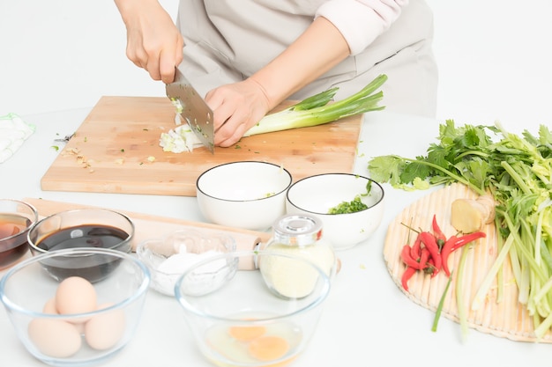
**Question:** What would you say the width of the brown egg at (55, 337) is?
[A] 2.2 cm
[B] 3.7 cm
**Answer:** [B] 3.7 cm

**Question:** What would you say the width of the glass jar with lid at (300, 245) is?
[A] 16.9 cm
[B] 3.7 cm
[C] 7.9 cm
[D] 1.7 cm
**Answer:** [C] 7.9 cm

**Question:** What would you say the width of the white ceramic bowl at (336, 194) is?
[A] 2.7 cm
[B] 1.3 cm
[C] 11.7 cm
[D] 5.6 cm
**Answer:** [C] 11.7 cm

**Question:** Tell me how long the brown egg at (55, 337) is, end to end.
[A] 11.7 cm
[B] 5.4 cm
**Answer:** [B] 5.4 cm

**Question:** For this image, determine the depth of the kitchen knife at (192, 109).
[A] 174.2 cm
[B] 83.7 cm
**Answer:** [A] 174.2 cm

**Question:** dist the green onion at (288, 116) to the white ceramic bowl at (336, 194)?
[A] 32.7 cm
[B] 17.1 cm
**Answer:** [A] 32.7 cm

